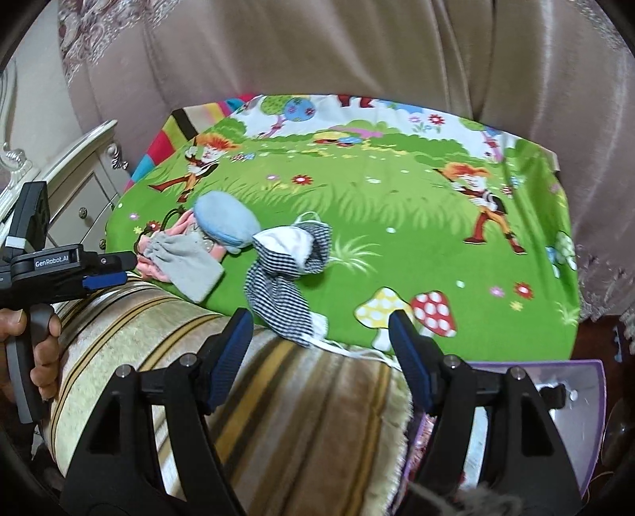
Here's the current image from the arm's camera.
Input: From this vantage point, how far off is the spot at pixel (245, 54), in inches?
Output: 20 inches
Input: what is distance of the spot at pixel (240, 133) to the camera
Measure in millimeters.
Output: 612 millimeters
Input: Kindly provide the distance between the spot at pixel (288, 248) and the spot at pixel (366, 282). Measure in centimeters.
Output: 10 centimeters
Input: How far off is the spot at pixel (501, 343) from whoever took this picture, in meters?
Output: 0.20 meters
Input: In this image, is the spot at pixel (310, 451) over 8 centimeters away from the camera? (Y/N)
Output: Y
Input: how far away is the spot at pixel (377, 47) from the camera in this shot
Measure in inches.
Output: 17 inches
